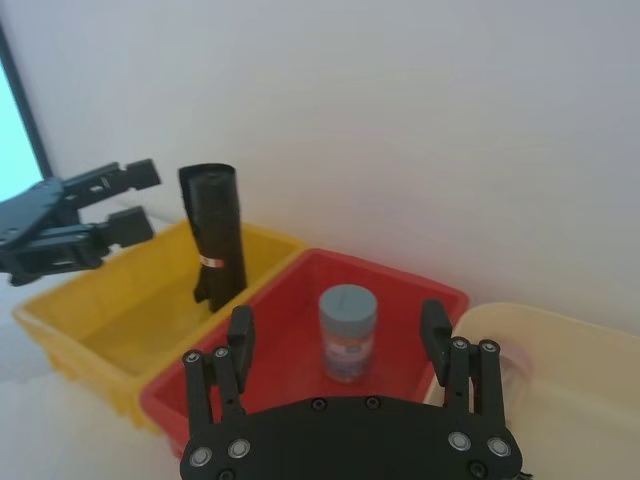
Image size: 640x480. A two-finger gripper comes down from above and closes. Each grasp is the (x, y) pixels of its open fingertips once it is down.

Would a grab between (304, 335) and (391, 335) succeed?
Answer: Yes

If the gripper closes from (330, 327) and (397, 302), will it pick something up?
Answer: No

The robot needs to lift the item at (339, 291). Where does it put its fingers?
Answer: [[308, 326], [387, 329]]

